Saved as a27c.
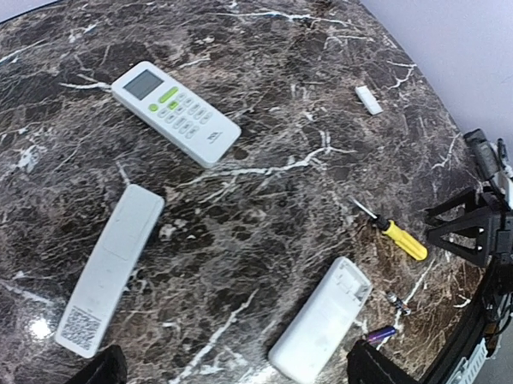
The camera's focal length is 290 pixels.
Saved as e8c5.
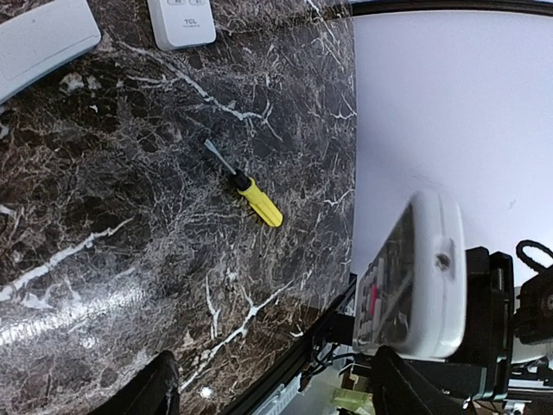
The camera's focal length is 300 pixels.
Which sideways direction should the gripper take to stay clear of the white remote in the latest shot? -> Right
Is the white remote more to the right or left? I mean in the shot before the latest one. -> Left
